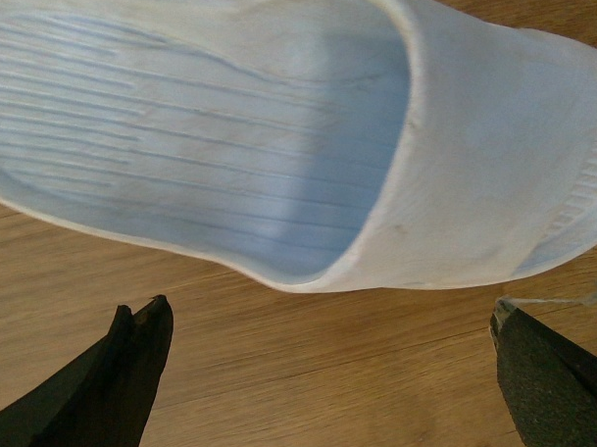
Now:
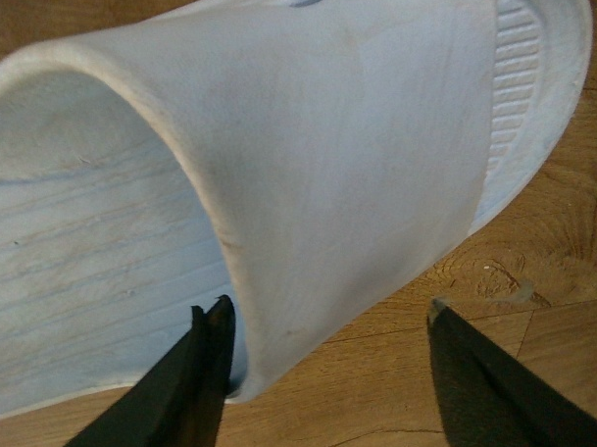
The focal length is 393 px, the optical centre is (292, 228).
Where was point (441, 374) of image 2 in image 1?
on the gripper
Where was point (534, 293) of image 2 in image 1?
out of view
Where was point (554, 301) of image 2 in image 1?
out of view
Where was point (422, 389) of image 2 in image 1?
out of view
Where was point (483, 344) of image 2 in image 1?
on the gripper
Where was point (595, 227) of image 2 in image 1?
out of view
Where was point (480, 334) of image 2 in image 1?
on the gripper
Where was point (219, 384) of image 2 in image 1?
on the gripper
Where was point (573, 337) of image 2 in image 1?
out of view
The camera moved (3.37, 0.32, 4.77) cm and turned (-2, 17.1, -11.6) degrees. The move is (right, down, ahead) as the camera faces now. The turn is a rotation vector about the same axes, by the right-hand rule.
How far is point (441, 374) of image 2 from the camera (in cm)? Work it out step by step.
In image 1: it moves with the camera, so can't triangulate
Depth ≈ 8.8 cm
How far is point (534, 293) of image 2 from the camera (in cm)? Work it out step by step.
In image 1: out of view, so can't triangulate
Depth ≈ 22.0 cm
